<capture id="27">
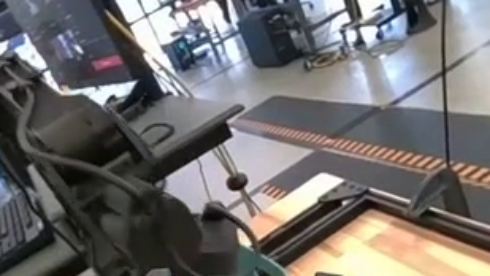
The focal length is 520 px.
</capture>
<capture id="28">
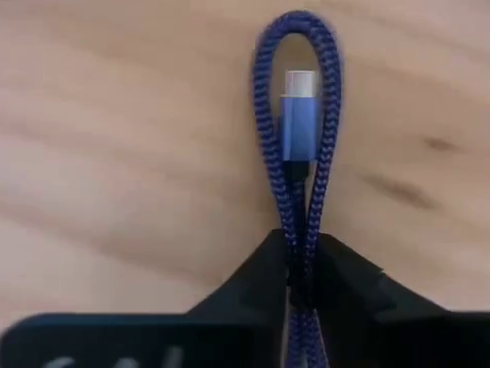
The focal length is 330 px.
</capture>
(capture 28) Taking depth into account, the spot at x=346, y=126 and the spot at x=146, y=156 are 0.06 m apart.
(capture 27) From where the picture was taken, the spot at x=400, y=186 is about 2.52 m away.
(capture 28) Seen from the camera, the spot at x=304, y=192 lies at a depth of 0.09 m.
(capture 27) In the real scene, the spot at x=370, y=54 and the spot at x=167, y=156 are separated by 3.93 m, point to point.
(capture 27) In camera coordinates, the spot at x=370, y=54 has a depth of 4.67 m.
